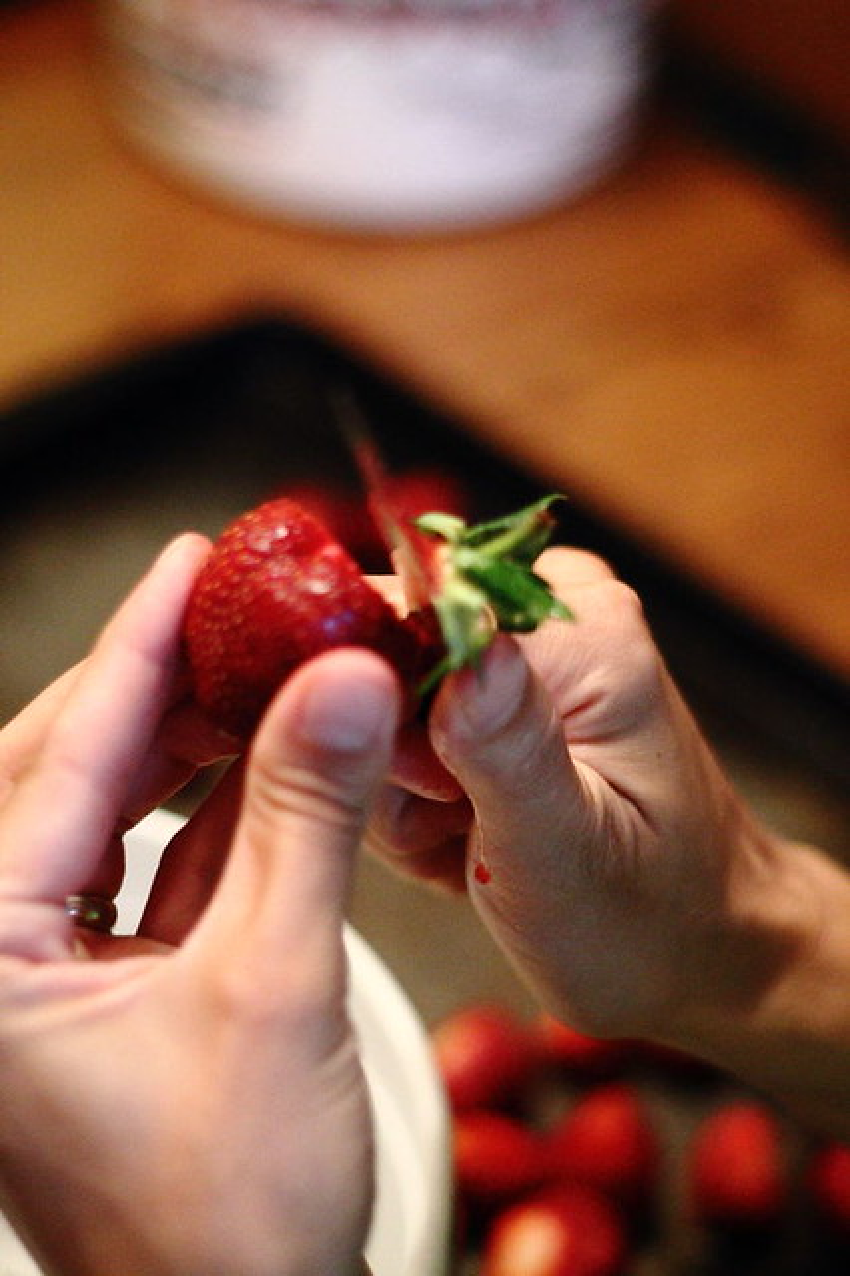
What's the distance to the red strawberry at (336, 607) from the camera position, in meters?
approximately 0.361 m

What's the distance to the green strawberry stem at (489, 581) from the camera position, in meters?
approximately 0.356 m

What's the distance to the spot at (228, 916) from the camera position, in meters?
approximately 0.337 m

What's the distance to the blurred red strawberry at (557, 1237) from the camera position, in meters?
approximately 0.483 m

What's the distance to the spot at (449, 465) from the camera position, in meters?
approximately 0.632 m

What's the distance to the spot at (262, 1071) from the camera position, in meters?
approximately 0.332 m

